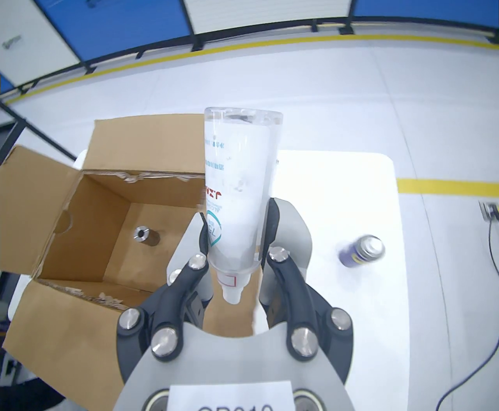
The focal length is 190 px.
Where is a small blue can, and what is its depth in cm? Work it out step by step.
Location: (361, 251)
Edge pixels: (356, 240), (366, 262)
Span in pixels = sqrt((366 - 356)^2 + (262 - 240)^2) = 24 px
Physical span: about 3.7 cm
Depth = focal length * physical span / span in pixels = 190 * 3.7 / 24 = 29.3 cm
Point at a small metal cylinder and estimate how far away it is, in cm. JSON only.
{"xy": [145, 235], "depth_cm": 41.3}
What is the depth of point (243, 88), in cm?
159.2
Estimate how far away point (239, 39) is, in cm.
189.4
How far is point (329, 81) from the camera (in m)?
1.469
